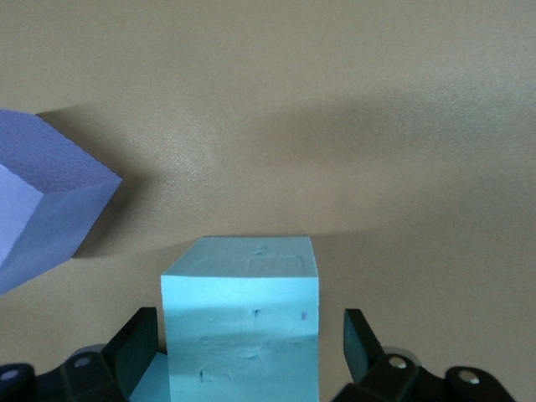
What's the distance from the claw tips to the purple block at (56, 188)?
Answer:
109mm
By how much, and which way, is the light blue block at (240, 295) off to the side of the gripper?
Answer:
left by 1mm
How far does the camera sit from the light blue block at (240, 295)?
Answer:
125mm
